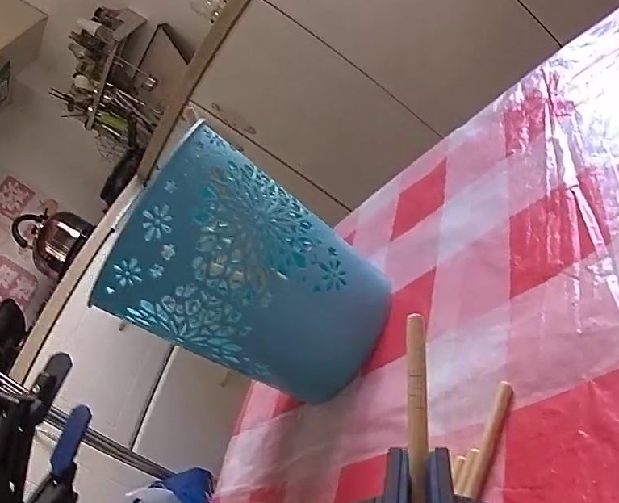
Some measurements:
Query: Please report the distance between the lens and the point at (240, 387). (in mm)
Result: 1405 millimetres
Query: I need the actual distance from the teal holder @ (247, 280) to the counter @ (190, 89), not the on-screen one. (in mm)
Result: 1143 millimetres
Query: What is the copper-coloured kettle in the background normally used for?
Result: It is normally used for boiling water.
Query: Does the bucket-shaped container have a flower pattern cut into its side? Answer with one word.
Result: Yes
Query: How far back from the lens is the counter @ (190, 89), in mm?
Result: 1265 millimetres
Query: The teal holder @ (247, 280) is how far from the camera, in mm?
Result: 259 millimetres
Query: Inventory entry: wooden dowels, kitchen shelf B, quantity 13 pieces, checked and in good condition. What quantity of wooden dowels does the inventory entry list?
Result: The entry lists 13 pieces.
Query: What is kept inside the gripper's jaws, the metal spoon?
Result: No, it's a wooden stick.
